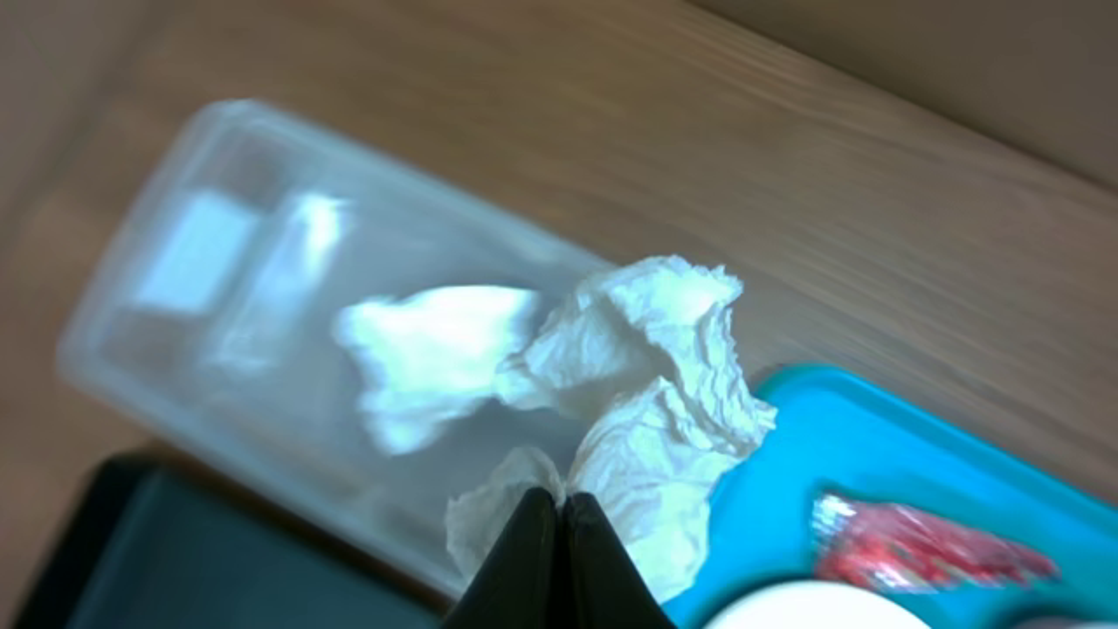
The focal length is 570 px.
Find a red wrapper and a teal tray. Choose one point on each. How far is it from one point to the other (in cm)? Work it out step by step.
Red wrapper: at (895, 549), depth ≈ 35.4 cm
Teal tray: at (856, 442), depth ≈ 37.5 cm
Gap across the image ≈ 6.4 cm
Depth gap = 37.5 - 35.4 = 2.1 cm
Total distance = sqrt(gap across the image^2 + depth gap^2) = sqrt(6.4^2 + 2.1^2) = 6.7 cm
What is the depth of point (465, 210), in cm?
43.1
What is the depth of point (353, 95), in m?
0.456
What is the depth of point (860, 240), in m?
0.401
